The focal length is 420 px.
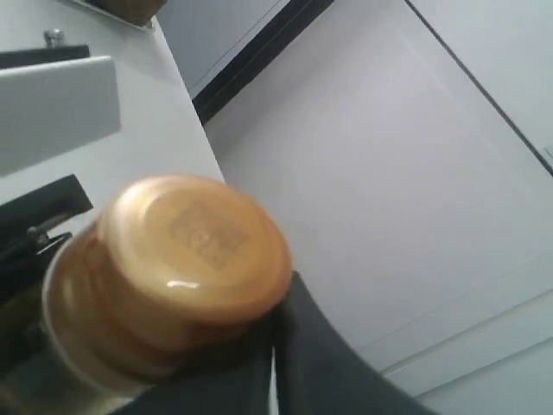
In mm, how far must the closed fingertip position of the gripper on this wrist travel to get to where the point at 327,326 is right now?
34

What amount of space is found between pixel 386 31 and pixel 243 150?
514 mm

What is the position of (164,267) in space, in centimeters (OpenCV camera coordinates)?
(-2.2, 1.5, 8.5)

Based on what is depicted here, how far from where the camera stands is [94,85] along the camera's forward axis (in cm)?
12.6

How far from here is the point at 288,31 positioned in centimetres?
121.1

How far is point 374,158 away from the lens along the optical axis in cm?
101.8

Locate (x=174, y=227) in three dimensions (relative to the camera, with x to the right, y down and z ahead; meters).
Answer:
(-0.022, 0.008, 0.094)

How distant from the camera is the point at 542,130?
821 mm

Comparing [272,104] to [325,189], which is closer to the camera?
[325,189]

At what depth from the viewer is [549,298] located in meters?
0.775

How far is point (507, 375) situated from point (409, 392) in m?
0.196

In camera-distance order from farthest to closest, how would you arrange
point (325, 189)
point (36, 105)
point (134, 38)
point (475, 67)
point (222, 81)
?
point (222, 81), point (325, 189), point (475, 67), point (134, 38), point (36, 105)

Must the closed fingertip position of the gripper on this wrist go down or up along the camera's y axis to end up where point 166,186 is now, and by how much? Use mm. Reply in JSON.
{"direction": "up", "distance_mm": 33}

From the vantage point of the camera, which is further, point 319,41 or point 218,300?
point 319,41

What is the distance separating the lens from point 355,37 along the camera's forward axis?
1.102 metres

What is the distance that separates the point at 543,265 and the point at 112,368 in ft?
2.884

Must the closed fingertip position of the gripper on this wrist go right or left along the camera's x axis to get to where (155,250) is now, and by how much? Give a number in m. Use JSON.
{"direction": "left", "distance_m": 0.024}

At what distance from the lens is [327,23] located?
1.164 m

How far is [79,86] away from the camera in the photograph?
4.81 inches

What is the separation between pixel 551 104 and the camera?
81.7 cm

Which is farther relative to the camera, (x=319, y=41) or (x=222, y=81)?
(x=222, y=81)

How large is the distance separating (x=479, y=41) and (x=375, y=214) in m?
0.431

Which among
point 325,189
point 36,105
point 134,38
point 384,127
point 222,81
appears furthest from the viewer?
point 222,81

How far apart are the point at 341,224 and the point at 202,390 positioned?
0.999 meters

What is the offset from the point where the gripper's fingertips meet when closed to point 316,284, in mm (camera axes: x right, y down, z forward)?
(103, 201, 938)

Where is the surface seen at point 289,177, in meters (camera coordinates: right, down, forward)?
(0.040, -0.034, 1.162)

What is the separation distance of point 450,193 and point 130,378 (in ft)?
2.975
